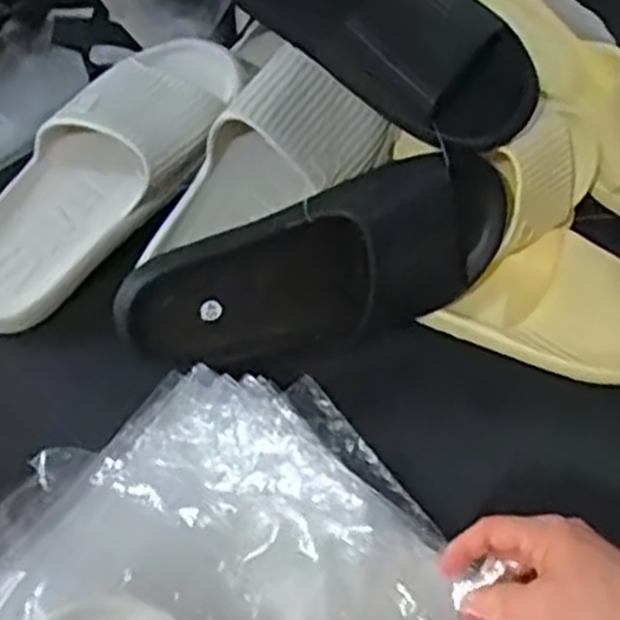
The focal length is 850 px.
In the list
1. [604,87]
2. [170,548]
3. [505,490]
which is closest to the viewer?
[170,548]

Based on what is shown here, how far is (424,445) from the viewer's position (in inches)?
23.84

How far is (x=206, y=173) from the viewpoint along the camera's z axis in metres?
0.637

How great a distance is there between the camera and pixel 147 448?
0.544m

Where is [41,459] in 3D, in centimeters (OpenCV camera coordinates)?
(-15.2, 8.5, 49.7)

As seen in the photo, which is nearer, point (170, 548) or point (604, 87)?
point (170, 548)

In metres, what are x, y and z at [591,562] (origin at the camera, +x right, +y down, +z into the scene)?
(0.140, 0.126, 0.425)

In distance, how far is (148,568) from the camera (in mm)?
478

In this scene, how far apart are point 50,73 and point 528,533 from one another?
59.8 centimetres

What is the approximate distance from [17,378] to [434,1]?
15.92 inches

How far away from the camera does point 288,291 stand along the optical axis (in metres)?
0.584

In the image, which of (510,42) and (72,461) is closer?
(72,461)

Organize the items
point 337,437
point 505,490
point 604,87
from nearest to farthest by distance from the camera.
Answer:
point 337,437, point 505,490, point 604,87

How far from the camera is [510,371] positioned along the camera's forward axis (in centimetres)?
63.6

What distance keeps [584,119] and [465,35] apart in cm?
13.4

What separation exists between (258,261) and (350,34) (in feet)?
0.549

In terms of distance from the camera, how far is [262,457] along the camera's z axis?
0.535 m

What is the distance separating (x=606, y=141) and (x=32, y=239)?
0.464m

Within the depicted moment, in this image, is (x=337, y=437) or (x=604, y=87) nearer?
(x=337, y=437)

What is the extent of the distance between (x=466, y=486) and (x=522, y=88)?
0.952 feet

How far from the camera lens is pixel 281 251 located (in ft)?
1.871

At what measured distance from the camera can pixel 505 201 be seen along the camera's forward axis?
622 millimetres

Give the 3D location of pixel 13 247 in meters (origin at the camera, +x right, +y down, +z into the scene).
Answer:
(-0.222, -0.047, 0.649)
